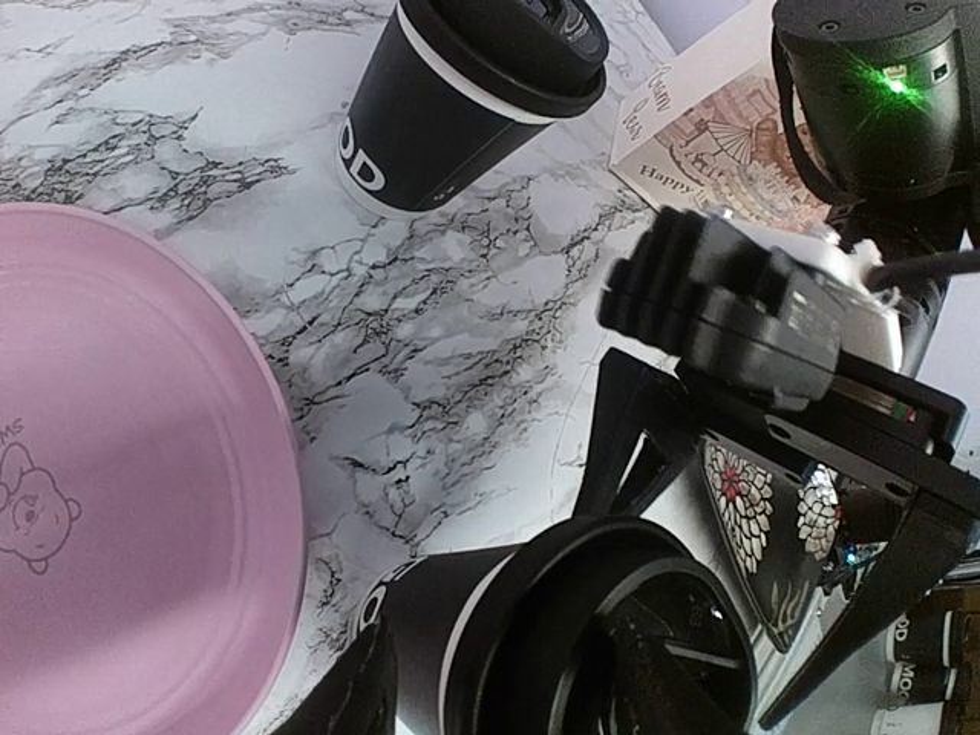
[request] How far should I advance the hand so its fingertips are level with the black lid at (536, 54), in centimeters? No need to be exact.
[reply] ~11 cm
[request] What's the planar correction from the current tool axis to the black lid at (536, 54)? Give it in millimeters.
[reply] 10 mm right, 121 mm up
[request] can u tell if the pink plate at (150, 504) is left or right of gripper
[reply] left
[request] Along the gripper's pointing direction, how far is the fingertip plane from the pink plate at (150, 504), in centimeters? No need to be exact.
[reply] ~5 cm
